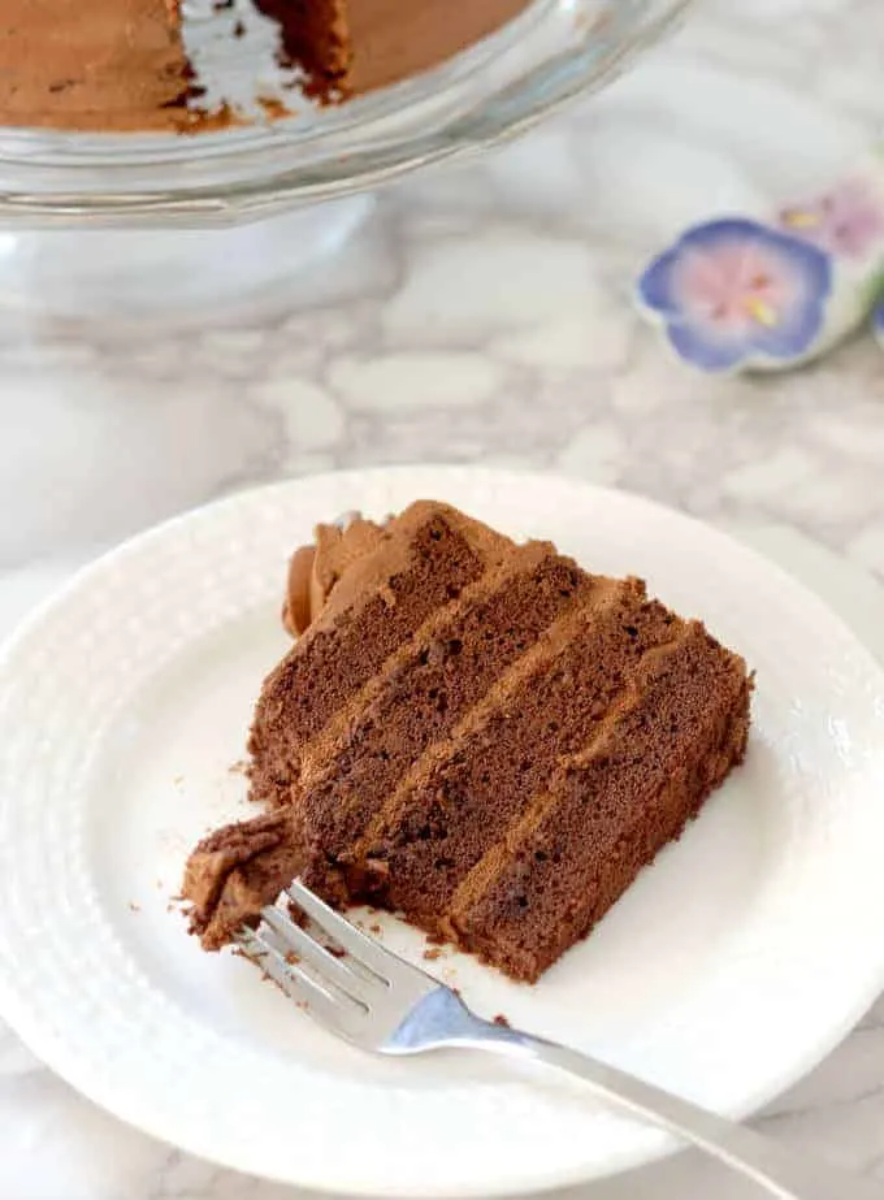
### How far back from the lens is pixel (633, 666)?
68.1 cm.

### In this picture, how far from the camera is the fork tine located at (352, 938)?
62.8 cm.

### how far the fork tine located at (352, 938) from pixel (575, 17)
31.7 cm.

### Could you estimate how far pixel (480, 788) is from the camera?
66.2 cm.

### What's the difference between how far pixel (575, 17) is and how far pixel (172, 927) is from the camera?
17.0 cm.

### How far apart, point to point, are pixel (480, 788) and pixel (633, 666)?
5.2 cm.

